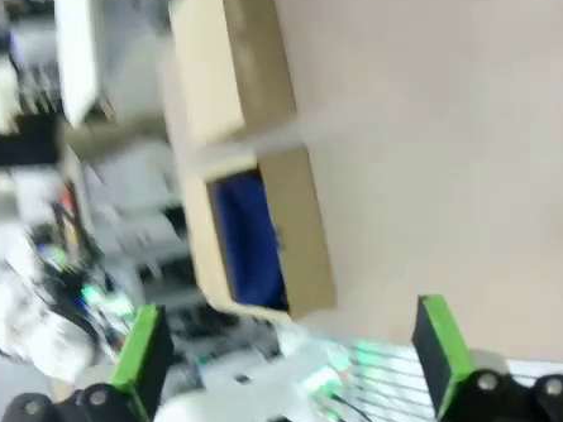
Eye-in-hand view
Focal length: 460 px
Find the distance between pixel (554, 99) and the camera. In inches, please. -> ~14.2 inches
Find the distance between pixel (9, 28) and the camera. In inches, please. -> ~160.9 inches
Find the distance between pixel (509, 177) and the camera. In inches, please. -> ~16.5 inches
Find the distance between pixel (321, 134) and the camera. In inches, please. -> ~24.8 inches
